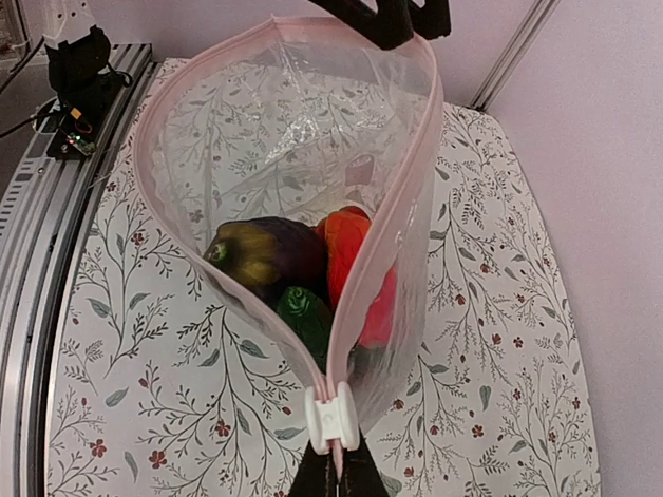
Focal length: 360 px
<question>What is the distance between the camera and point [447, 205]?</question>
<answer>21 inches</answer>
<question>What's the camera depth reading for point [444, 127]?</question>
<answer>25 inches</answer>
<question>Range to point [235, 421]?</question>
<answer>12 inches</answer>
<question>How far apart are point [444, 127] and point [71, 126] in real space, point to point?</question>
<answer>25 inches</answer>
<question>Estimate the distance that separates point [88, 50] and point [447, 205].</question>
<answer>22 inches</answer>
